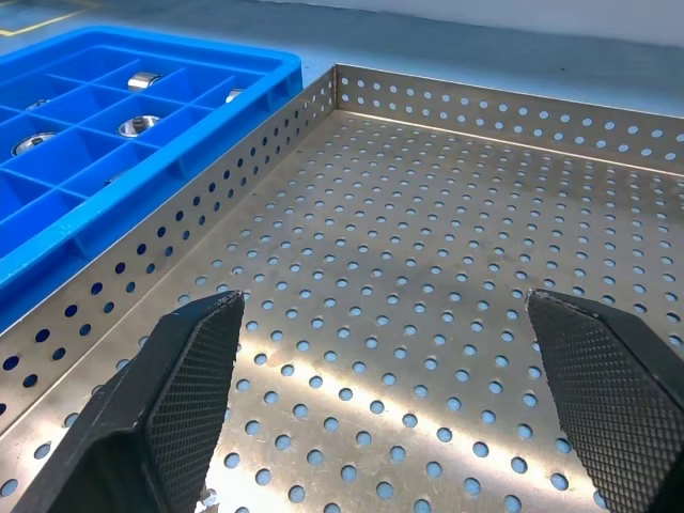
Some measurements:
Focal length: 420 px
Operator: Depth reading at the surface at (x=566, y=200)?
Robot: 31 centimetres
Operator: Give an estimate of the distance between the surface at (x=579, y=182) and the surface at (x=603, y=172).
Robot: 3 centimetres
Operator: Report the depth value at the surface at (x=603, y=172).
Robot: 33 centimetres
